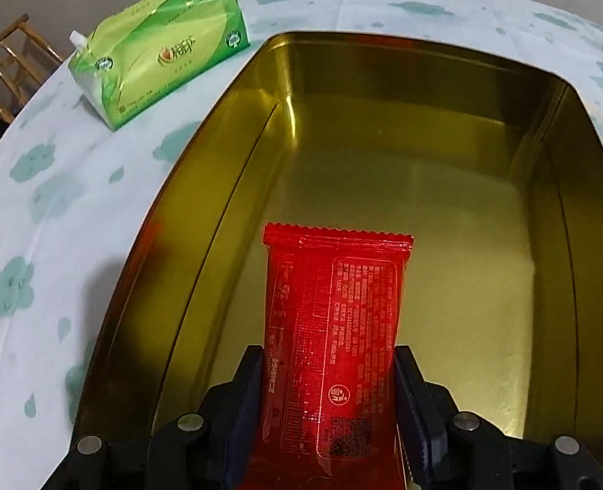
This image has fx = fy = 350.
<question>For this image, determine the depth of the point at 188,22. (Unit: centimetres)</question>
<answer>22.0 centimetres.</answer>
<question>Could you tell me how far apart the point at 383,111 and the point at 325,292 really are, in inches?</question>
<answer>4.9 inches.</answer>
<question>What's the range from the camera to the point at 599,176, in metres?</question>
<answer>0.113 metres.</answer>
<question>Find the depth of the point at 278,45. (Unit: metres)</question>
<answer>0.166 metres.</answer>
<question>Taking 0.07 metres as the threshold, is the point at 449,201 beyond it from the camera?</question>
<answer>Yes.</answer>
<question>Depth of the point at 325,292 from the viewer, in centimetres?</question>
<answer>11.9 centimetres.</answer>
